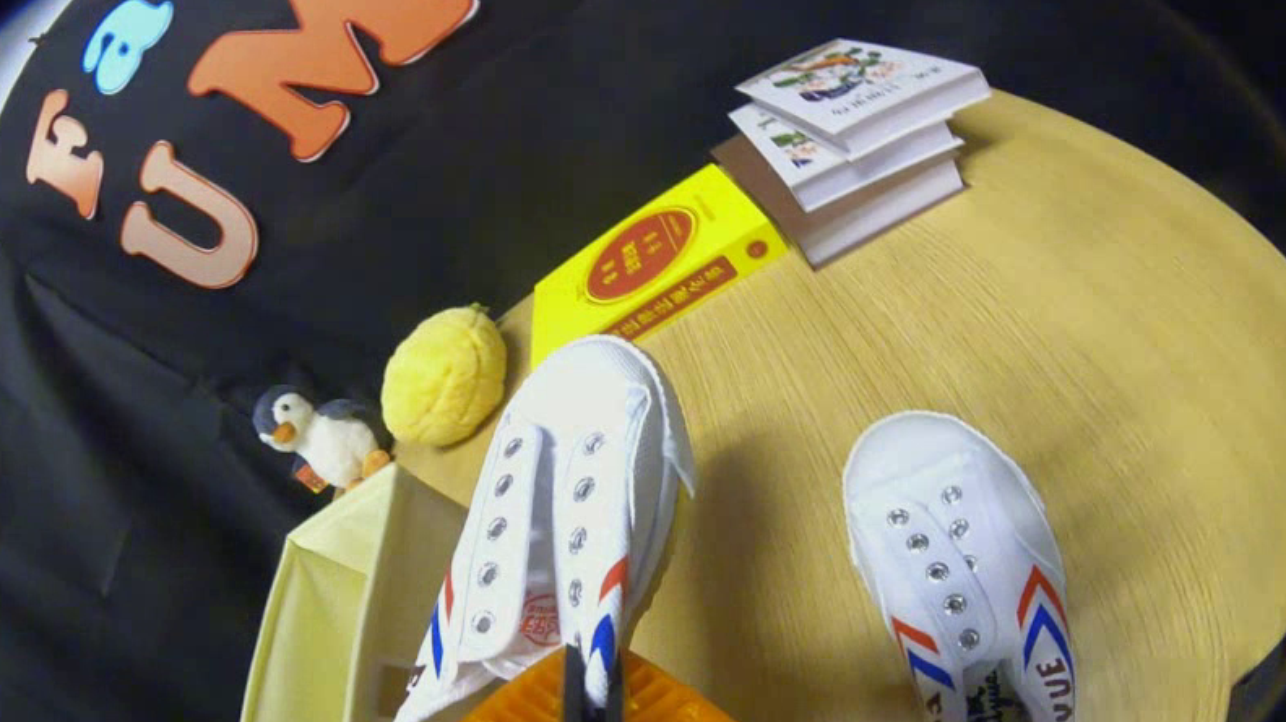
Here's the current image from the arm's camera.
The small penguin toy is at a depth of sixty-nine centimetres.
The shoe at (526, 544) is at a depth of sixteen centimetres.
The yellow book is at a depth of forty-three centimetres.
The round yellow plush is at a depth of fifty-three centimetres.
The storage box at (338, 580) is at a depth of thirty-nine centimetres.
